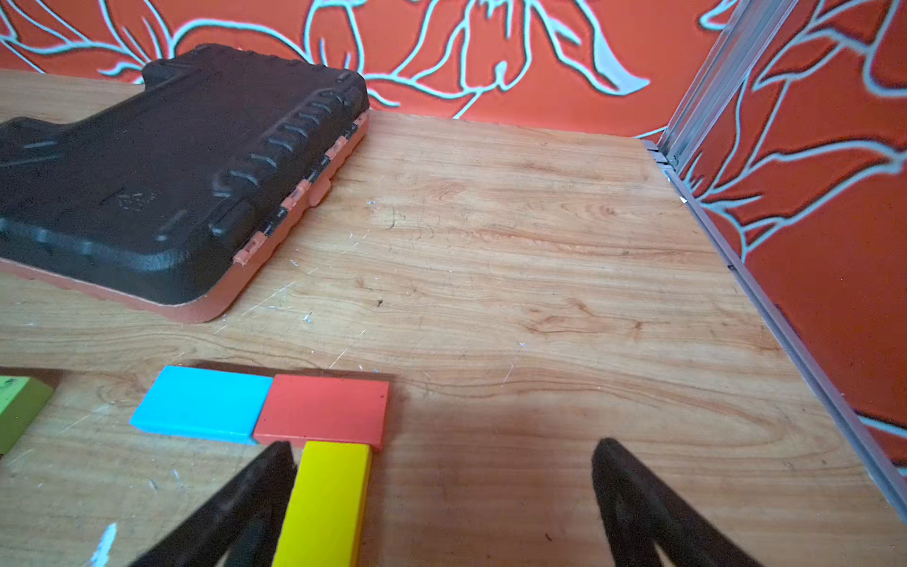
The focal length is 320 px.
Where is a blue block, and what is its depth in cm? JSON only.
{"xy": [203, 404], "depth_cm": 15.7}
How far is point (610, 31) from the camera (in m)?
0.36
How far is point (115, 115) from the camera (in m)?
0.23
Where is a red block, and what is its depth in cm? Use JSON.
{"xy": [313, 408], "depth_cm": 16.0}
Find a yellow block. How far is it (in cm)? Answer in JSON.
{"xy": [322, 522], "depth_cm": 13.2}
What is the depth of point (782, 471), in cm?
17.4
